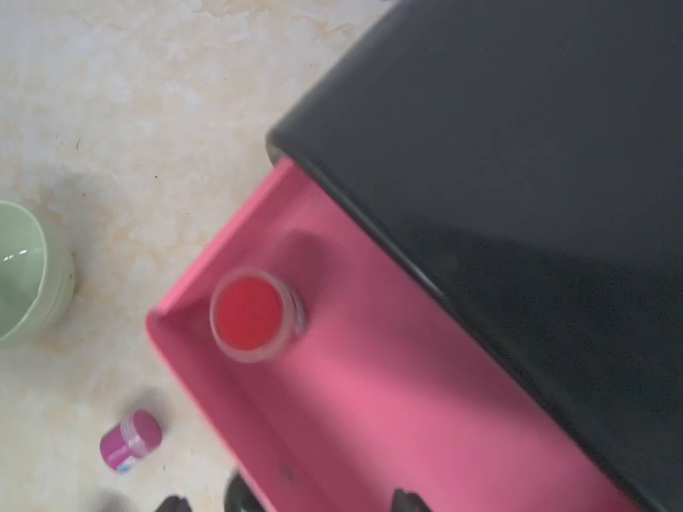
How close are the fingertips to the open drawer @ <404, 422>, distance-wise? Answer in cm. Return JSON.
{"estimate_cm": 8.3}
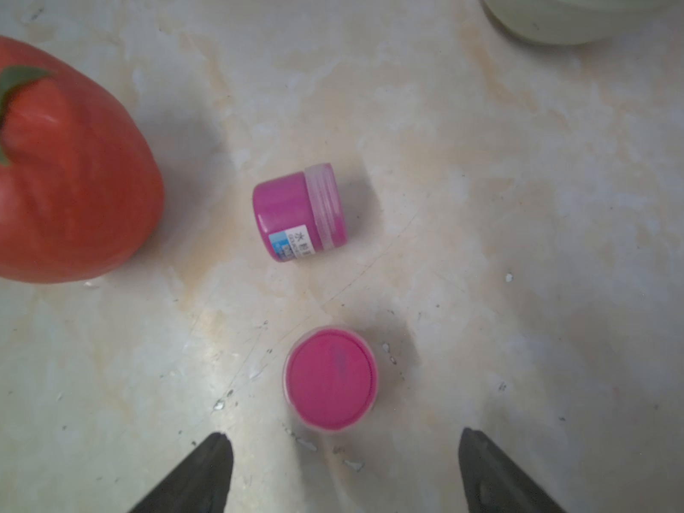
How close are the fingertips to the tipped can @ <296, 213>, distance-wise? Answer in cm. Return JSON.
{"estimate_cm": 7.6}
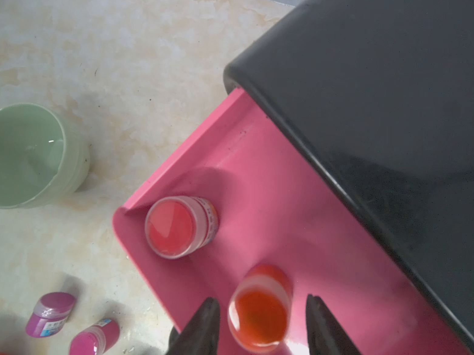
How close are the fingertips to the red can @ <178, 226>, distance-wise? Answer in cm. Return JSON.
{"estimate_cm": 5.9}
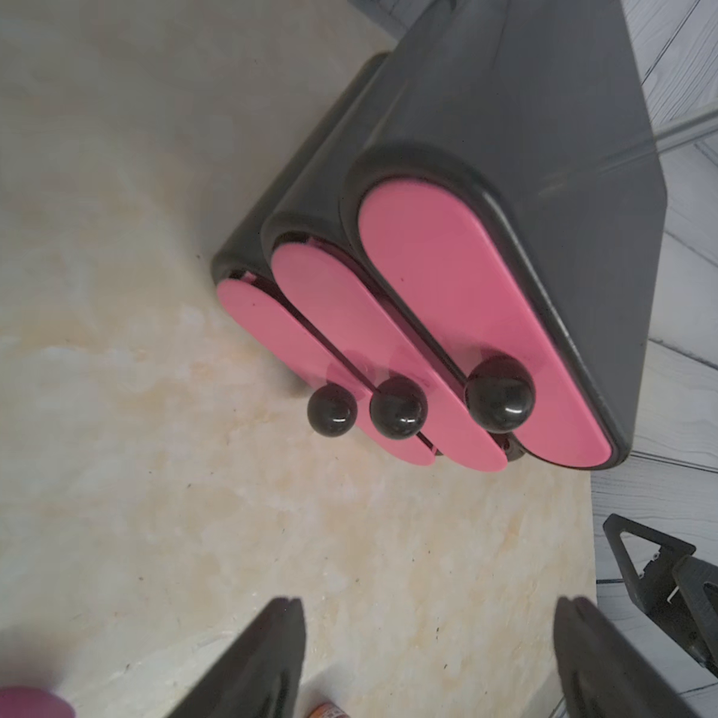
How close are the fingertips to the pink fronts @ <450, 297>, distance-wise? Answer in cm. Return JSON.
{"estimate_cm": 9.9}
